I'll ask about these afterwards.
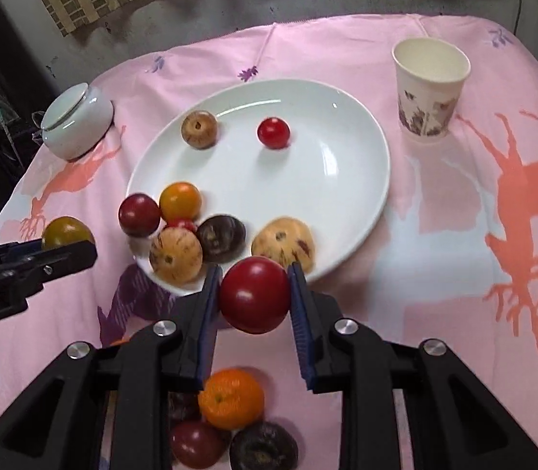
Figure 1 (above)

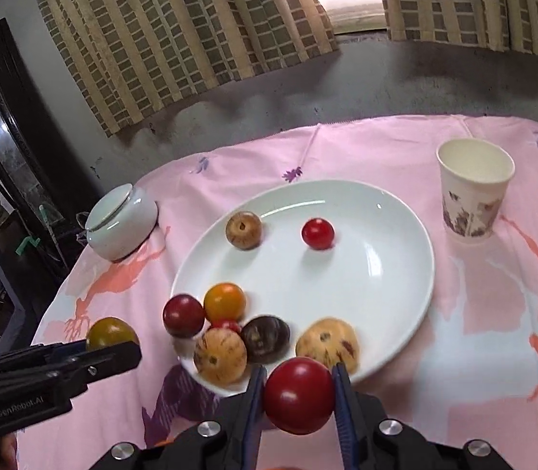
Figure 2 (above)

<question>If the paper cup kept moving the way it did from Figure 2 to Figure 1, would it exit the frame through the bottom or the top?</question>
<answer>the top</answer>
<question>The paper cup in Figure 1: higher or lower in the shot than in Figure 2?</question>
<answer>higher</answer>
